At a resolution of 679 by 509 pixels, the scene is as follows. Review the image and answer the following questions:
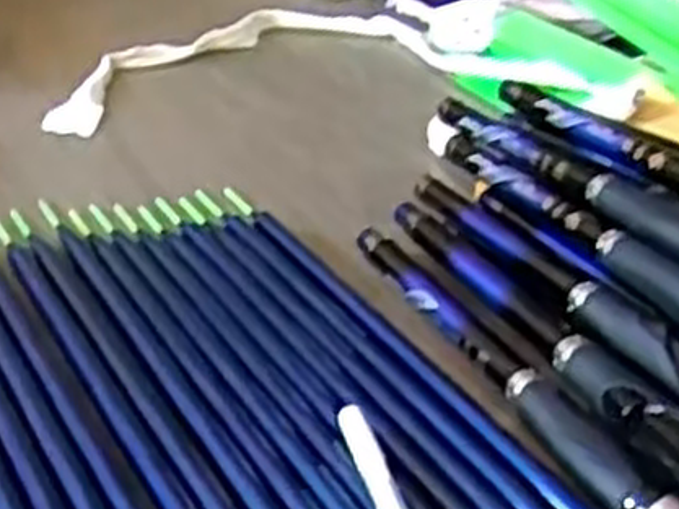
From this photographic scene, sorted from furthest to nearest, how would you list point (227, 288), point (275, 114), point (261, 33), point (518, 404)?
point (261, 33)
point (275, 114)
point (227, 288)
point (518, 404)

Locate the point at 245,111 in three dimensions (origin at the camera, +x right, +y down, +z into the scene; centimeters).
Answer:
(-7.4, -11.3, 99.4)

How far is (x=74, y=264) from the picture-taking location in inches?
28.90

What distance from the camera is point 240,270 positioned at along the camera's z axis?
72.6 cm

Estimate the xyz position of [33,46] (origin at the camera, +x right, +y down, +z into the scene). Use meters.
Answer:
(-0.260, -0.177, 1.074)

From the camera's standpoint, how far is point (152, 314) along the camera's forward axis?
0.681 metres

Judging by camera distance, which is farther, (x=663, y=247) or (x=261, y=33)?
(x=261, y=33)

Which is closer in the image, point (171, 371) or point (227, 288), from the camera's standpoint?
point (171, 371)

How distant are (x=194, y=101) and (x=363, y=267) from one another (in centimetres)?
31.1

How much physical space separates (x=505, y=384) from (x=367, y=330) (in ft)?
0.261

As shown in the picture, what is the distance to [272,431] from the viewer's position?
1.926 ft

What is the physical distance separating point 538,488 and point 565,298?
14.3cm

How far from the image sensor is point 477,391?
0.639 meters

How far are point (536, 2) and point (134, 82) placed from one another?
16.34 inches

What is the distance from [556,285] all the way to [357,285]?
120mm

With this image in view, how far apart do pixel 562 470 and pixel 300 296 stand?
187 mm

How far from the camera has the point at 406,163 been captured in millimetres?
898

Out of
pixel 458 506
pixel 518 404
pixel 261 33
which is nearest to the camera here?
pixel 458 506

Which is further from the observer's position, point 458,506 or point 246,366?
point 246,366

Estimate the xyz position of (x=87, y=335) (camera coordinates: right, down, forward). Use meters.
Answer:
(-0.131, 0.042, 0.661)

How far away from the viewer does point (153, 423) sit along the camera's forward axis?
0.591m

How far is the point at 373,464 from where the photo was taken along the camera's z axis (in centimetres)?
54.6

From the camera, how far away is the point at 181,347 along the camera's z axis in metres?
0.654
